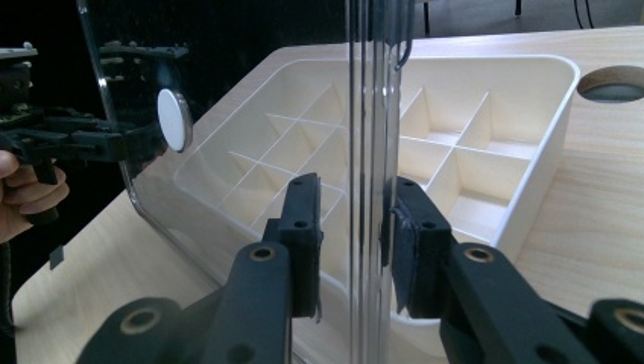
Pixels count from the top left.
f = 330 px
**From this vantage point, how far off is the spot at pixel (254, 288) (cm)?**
6.0 cm.

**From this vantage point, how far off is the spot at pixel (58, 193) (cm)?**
32.8 cm.

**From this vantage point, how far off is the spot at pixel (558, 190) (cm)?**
23.2 cm.

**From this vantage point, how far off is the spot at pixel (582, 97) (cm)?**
27.4 cm.

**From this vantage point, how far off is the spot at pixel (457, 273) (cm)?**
6.8 cm.

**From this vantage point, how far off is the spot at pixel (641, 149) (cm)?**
22.6 cm.

